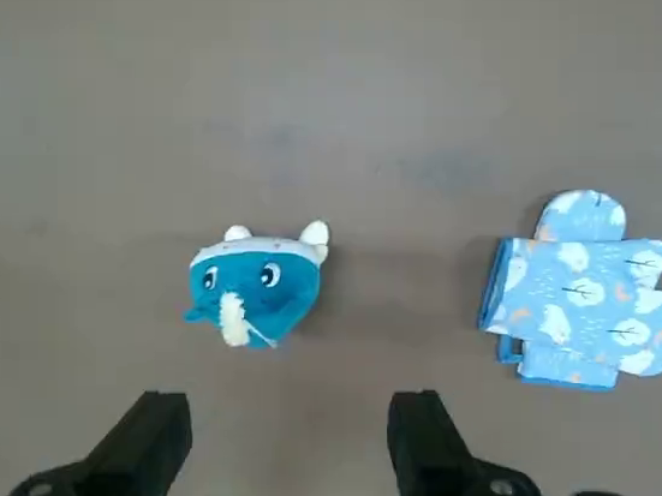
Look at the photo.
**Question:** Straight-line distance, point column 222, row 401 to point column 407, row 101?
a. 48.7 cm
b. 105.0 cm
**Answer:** a

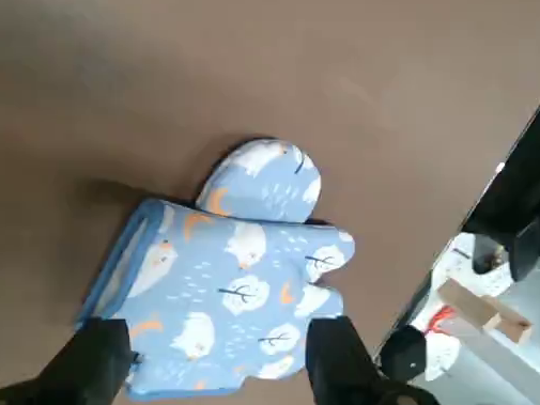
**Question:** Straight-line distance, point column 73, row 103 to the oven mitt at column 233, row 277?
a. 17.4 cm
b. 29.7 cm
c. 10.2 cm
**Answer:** a

